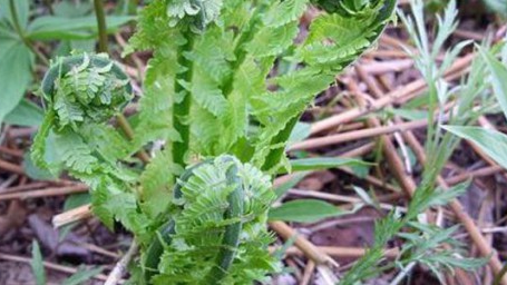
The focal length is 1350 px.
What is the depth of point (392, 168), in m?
0.87
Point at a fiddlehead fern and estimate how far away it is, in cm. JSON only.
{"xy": [86, 89], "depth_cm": 60.8}
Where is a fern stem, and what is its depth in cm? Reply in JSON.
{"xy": [183, 101], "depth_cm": 69.5}
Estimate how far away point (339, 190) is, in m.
0.89
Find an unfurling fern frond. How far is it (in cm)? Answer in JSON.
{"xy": [89, 133], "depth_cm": 64.3}
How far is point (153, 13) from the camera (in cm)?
66.2
